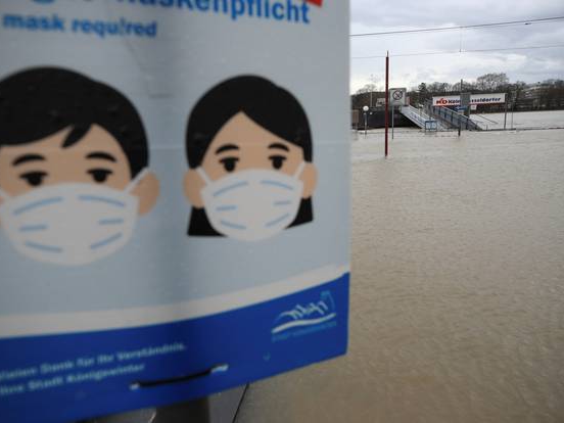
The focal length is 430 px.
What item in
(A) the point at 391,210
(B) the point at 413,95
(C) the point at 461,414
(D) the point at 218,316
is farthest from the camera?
(B) the point at 413,95

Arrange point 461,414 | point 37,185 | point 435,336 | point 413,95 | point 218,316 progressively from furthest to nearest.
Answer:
point 413,95, point 435,336, point 461,414, point 218,316, point 37,185

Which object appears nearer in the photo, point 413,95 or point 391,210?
point 391,210

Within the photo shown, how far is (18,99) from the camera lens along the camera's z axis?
94 centimetres

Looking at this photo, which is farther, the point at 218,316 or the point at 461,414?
the point at 461,414

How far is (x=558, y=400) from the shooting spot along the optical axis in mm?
2360

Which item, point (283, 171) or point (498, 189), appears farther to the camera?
point (498, 189)

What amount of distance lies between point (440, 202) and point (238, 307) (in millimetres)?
6452

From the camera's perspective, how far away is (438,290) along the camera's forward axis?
3746mm

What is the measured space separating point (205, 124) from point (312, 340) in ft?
2.31

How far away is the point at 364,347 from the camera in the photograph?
115 inches

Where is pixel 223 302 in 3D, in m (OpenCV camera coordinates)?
(-0.16, 0.25, 1.17)

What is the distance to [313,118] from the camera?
1223 millimetres

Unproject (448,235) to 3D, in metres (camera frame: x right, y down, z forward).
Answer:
(2.03, 0.29, 5.26)

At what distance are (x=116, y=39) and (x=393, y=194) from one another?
24.1 ft

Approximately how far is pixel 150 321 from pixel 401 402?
5.90ft

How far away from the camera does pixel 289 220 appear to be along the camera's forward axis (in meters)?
1.24

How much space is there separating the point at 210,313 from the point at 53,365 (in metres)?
0.40

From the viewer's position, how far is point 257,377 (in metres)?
1.23

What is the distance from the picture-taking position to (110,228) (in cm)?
105

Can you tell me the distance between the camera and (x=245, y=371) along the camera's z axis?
3.98 feet

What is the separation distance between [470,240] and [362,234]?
1.27 metres

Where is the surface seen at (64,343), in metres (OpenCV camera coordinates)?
(-0.53, 0.32, 1.05)
